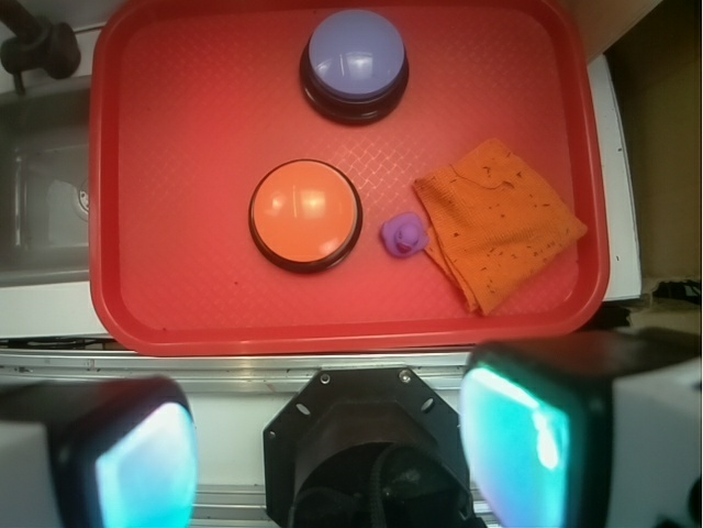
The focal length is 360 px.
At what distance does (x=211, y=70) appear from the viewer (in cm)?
29.4

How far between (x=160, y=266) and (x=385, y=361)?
0.628 feet

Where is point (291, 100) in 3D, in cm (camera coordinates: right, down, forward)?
(-3.5, -13.8, 29.3)

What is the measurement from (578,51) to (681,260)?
0.19 metres

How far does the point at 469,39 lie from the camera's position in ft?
0.97

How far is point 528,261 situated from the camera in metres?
0.27

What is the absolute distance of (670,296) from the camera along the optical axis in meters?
0.29

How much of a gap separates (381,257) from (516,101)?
0.17m

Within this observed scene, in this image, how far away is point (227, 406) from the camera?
27.9cm

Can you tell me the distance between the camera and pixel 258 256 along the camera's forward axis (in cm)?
28.7

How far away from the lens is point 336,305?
0.937 ft

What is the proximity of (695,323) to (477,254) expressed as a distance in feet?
0.68

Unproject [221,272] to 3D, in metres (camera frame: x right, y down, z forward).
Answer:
(-0.089, 0.002, 0.286)

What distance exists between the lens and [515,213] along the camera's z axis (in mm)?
258

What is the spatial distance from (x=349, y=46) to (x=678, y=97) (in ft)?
0.87

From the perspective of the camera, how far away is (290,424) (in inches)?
9.95

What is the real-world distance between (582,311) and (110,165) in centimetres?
39.3

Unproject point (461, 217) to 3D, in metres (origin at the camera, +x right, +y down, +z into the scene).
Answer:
(0.094, -0.038, 0.265)
